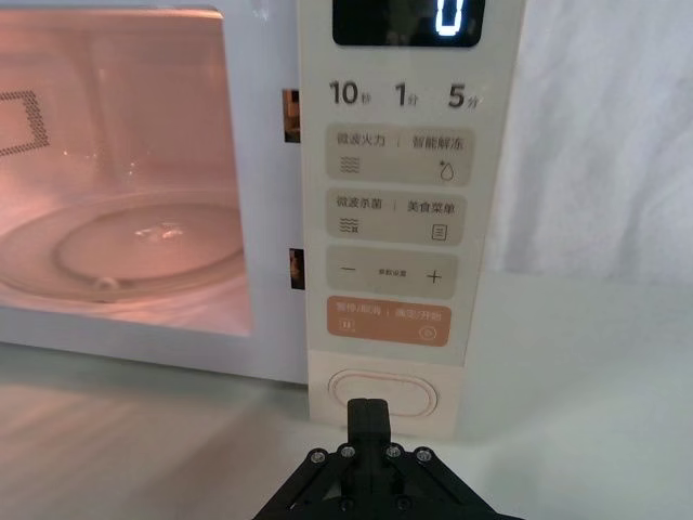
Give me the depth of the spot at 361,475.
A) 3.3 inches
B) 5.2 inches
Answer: B) 5.2 inches
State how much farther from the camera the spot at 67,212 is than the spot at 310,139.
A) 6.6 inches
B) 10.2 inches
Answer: B) 10.2 inches
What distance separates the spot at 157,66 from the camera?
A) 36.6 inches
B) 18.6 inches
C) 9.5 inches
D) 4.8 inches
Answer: B) 18.6 inches
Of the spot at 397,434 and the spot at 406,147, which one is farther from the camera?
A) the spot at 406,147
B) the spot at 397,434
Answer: B) the spot at 397,434
